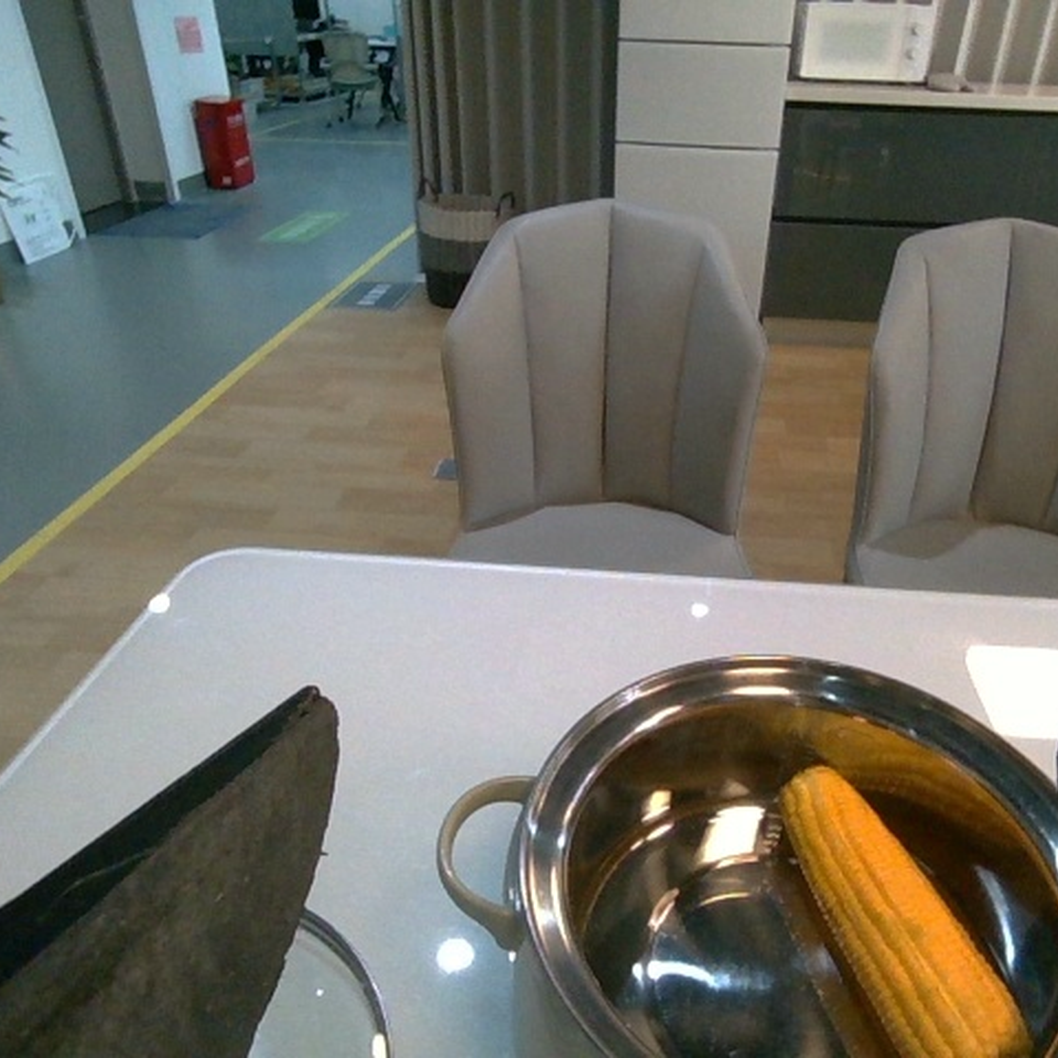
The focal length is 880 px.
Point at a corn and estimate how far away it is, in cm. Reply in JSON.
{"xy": [940, 1001], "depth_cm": 34.7}
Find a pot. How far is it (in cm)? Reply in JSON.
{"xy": [655, 920], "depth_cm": 42.5}
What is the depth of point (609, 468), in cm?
147.3
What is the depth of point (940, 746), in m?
0.414
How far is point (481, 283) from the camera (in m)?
1.287
